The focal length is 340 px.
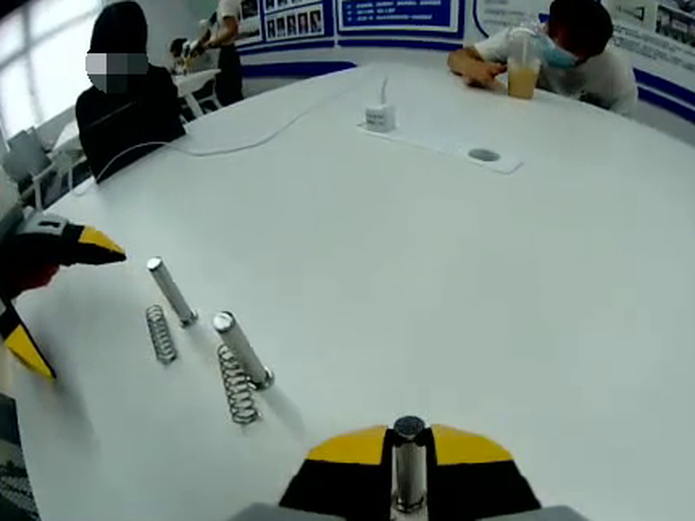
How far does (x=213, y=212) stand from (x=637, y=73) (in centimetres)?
203.6

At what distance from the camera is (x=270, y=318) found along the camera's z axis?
0.23 metres

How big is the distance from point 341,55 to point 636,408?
315.1 centimetres

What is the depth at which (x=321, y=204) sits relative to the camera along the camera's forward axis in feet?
1.12

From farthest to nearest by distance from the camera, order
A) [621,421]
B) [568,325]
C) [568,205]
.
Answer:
[568,205] > [568,325] > [621,421]

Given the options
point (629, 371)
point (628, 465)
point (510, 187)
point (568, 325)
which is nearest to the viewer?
point (628, 465)

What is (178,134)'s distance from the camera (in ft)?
2.12

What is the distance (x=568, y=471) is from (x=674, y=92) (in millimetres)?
2073

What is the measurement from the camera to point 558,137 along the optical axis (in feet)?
1.48

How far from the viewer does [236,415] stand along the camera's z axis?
0.18 meters

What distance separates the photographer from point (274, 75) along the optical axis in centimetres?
340.9

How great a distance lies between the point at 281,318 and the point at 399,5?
2569 millimetres

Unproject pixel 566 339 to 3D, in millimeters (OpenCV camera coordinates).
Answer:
(140, 52, 182)

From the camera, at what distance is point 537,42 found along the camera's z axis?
0.55m

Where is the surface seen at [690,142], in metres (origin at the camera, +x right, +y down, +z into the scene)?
(1.844, -0.695, 1.051)

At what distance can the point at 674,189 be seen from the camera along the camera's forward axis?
316 mm

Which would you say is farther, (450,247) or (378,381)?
(450,247)

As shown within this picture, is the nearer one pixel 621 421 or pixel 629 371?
pixel 621 421

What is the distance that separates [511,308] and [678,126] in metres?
2.02

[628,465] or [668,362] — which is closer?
[628,465]

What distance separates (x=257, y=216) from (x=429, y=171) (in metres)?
0.20

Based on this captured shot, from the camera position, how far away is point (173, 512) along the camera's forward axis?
0.430ft

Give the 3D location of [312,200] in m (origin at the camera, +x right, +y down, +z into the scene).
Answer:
(-0.038, -0.061, 0.347)
